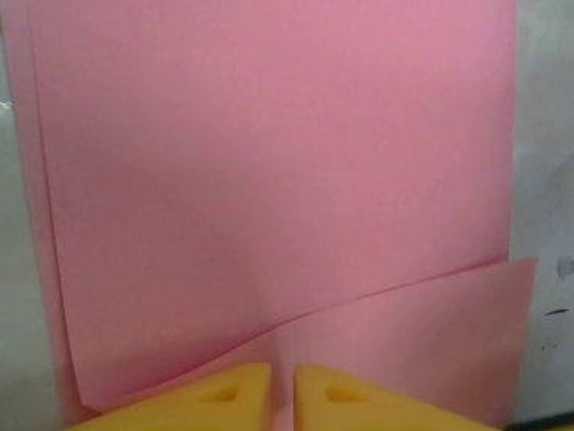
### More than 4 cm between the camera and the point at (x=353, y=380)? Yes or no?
Yes.

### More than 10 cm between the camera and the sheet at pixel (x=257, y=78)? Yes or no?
No.

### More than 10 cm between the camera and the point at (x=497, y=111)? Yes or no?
Yes.

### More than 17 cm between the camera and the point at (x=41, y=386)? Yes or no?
No.

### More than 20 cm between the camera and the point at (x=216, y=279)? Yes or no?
No.

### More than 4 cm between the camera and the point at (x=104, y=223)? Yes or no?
Yes.

